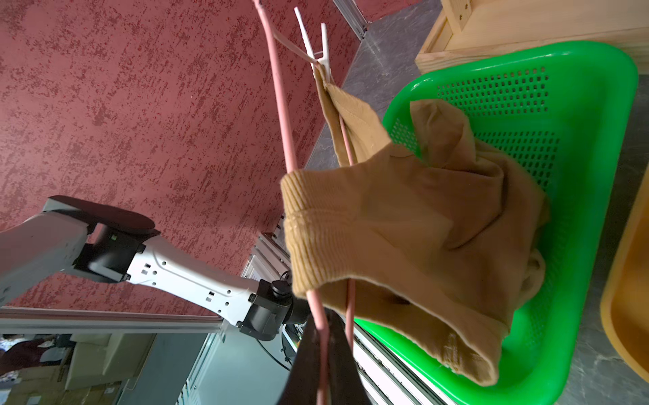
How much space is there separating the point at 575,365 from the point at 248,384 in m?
0.602

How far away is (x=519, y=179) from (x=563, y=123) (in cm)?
10.3

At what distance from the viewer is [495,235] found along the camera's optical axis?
248 millimetres

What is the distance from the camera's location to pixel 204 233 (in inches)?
25.28

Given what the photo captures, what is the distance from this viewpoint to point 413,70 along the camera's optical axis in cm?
53.0

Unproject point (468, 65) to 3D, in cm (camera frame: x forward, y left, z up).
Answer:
(33.0, -21.5, 18.0)

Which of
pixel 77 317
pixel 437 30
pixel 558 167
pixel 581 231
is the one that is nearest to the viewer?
pixel 581 231

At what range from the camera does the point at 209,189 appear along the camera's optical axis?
62.1cm

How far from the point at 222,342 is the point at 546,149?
852mm

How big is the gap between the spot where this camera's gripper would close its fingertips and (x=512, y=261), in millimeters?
237

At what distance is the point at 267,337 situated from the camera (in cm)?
37.8

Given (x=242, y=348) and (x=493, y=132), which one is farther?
(x=242, y=348)

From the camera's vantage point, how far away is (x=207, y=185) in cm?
61.5

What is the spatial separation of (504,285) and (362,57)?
26.36 inches

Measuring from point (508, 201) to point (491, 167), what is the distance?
0.164ft

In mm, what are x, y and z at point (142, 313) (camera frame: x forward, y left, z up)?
(592, 464, -280)

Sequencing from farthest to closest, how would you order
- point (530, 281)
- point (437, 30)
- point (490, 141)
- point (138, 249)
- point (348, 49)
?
1. point (348, 49)
2. point (437, 30)
3. point (490, 141)
4. point (138, 249)
5. point (530, 281)

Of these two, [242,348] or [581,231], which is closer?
[581,231]

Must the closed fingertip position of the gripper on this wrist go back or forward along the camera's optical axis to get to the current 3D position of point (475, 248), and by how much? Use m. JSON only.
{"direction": "forward", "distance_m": 0.153}

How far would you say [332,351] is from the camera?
0.241 ft

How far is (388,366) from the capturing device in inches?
14.09

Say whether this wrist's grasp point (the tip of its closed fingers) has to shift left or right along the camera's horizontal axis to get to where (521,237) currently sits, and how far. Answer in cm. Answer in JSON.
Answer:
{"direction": "right", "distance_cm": 21.4}

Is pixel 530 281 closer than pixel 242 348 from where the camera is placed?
Yes

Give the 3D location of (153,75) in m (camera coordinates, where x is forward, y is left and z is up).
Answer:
(0.495, 0.364, 0.249)

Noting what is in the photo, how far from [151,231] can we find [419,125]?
0.475 m

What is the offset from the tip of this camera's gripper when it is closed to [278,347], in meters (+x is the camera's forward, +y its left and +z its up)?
(0.431, 0.099, -0.272)

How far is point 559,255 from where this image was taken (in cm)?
21.3
